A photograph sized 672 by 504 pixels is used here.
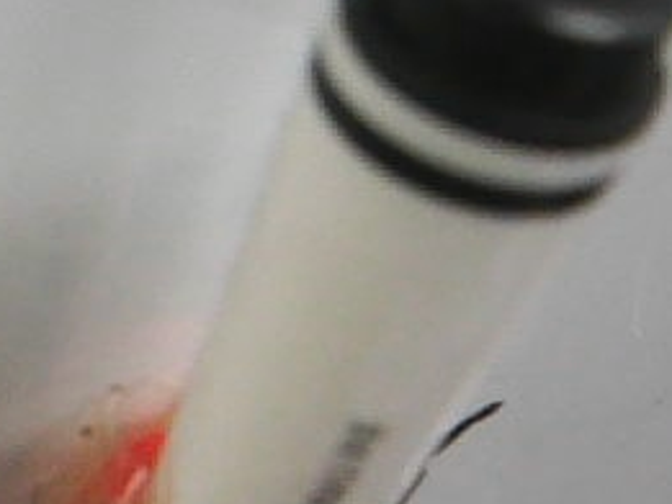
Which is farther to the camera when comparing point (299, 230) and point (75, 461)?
point (75, 461)

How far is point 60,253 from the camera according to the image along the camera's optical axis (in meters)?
0.094

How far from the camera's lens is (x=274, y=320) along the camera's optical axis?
0.239 ft

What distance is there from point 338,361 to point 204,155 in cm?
2.8

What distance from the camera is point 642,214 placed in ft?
0.461

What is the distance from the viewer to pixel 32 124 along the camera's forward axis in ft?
0.275

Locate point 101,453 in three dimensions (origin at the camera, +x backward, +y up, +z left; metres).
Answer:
(-0.109, -0.018, 0.020)

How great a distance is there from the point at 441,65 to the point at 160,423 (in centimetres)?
5.4

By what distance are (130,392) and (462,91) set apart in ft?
0.182

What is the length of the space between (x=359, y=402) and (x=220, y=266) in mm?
32

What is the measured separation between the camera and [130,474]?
104 mm

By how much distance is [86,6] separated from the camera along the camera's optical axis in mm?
79

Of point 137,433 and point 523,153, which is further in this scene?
point 137,433

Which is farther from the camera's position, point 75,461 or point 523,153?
point 75,461

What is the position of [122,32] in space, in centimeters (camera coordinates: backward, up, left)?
(-8.2, 1.4, 1.4)

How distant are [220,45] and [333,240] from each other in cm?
2.4

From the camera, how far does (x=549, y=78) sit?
0.205 ft

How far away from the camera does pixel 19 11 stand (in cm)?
7.6

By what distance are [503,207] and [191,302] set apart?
0.045 meters

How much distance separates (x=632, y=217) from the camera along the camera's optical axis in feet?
0.458

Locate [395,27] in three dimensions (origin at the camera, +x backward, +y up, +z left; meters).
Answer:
(-0.064, 0.011, -0.003)
